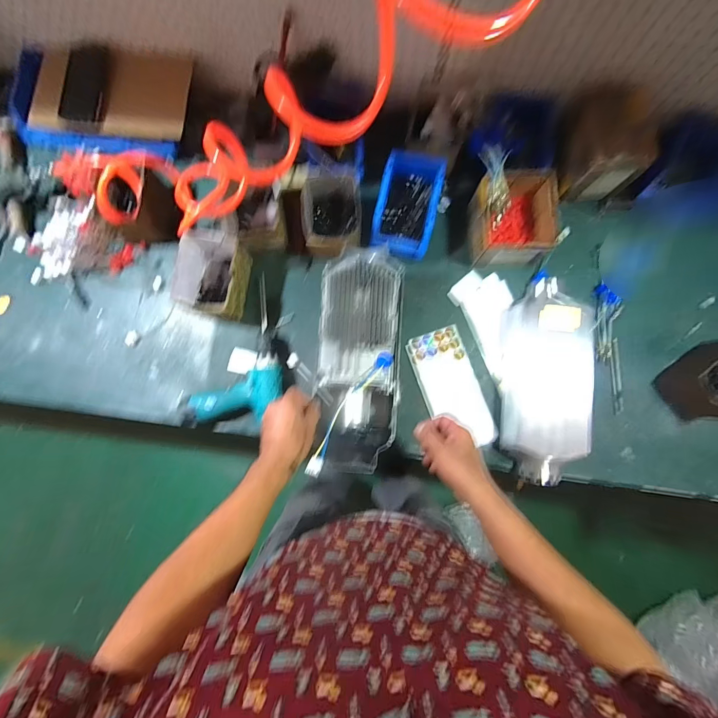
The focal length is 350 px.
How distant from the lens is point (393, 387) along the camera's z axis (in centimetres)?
58.0

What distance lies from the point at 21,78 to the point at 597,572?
2291 millimetres

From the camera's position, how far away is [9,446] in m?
1.471

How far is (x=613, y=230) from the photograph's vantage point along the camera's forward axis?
0.744 metres

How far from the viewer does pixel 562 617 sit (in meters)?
0.352

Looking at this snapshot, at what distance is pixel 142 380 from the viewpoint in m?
0.742

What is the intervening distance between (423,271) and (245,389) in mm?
446

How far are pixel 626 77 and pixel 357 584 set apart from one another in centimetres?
91.9

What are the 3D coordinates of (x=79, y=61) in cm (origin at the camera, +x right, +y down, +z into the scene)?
(-56.6, -60.3, 70.1)

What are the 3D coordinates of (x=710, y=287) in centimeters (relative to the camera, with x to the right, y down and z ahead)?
(73.5, -14.9, 72.4)

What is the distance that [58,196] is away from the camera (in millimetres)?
770

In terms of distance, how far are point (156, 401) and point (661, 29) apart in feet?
3.655

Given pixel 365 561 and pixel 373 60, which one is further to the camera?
pixel 373 60

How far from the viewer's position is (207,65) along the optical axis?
0.714m

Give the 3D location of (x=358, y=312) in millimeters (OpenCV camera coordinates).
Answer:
(-1, -74, 552)

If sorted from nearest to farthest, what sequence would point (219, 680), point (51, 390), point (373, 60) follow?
point (219, 680) → point (373, 60) → point (51, 390)

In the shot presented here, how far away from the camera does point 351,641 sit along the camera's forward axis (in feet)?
0.772

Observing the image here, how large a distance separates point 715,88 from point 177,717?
109.5 centimetres

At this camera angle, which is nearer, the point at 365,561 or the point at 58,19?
the point at 365,561

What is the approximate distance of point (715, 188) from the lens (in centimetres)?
69.9

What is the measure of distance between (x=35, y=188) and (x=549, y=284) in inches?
43.50

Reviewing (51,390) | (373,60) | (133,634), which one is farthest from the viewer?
(51,390)

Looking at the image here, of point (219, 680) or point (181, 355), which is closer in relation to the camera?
point (219, 680)
